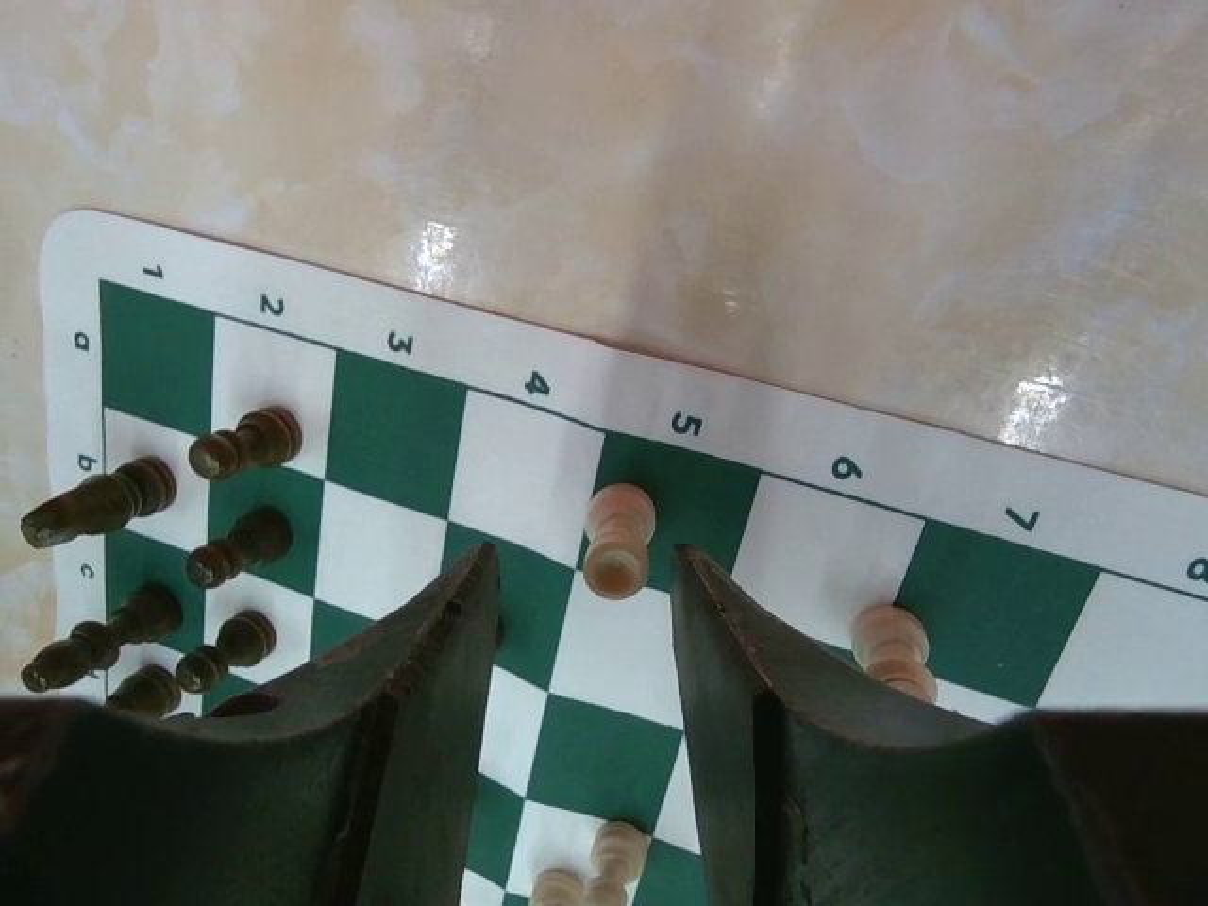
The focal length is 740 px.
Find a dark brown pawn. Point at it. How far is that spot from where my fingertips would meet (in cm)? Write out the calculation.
Where the fingertips would meet: pixel (585, 559), depth ≈ 14.9 cm
Dark brown pawn: pixel (261, 536), depth ≈ 19.9 cm
Ahead = object depth - fingertip depth = 19.9 - 14.9 = 5.0 cm
Right of the fingertips ≈ -8.9 cm
Down from the fingertips ≈ 0.1 cm
Distance = √(ahead² + right² + down²) = √(5.0² + (-8.9)² + 0.1²) = 10.2 cm
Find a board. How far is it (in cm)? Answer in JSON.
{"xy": [463, 425], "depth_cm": 18.5}
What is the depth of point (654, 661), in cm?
18.8
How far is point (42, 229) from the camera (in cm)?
20.2
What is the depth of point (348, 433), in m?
0.19
